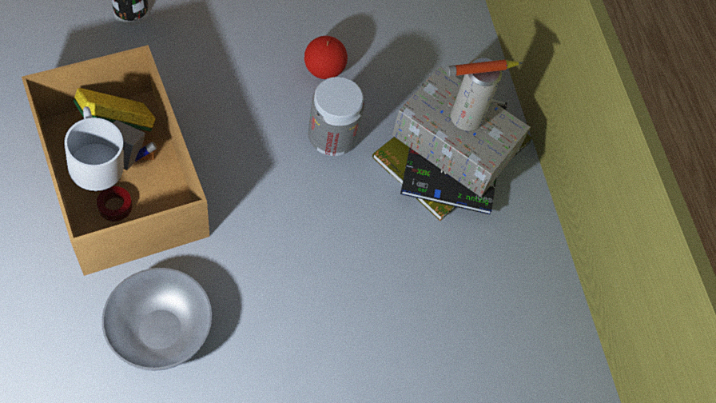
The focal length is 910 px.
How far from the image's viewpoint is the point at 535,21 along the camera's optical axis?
4.983 ft

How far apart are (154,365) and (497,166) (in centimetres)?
60.8

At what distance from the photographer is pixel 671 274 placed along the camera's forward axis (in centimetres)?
119.4

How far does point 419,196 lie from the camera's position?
4.919 feet

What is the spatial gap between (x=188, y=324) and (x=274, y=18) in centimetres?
60.5

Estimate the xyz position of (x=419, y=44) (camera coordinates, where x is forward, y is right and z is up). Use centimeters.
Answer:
(167.0, 11.4, 28.9)

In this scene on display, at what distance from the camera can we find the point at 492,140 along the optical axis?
1.468 m

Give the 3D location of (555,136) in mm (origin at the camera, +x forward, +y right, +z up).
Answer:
(1499, 327, 108)

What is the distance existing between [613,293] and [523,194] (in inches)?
10.01

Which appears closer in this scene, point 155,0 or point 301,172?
point 301,172

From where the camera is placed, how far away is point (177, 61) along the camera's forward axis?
62.69 inches

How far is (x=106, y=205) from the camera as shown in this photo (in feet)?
4.740

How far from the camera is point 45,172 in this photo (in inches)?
57.63

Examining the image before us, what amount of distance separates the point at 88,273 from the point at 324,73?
516 millimetres

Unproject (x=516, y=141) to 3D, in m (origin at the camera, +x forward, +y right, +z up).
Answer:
(1.471, 0.257, 0.096)

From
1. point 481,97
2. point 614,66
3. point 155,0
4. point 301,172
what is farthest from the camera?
point 155,0

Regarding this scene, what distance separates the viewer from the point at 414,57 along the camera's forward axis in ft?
5.430

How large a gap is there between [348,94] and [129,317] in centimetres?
48.5

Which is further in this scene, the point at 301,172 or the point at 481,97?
the point at 301,172

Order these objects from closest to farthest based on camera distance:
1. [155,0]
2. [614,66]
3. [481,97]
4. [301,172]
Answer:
1. [614,66]
2. [481,97]
3. [301,172]
4. [155,0]

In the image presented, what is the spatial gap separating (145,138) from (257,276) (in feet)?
1.013

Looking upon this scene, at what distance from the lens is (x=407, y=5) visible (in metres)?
1.710
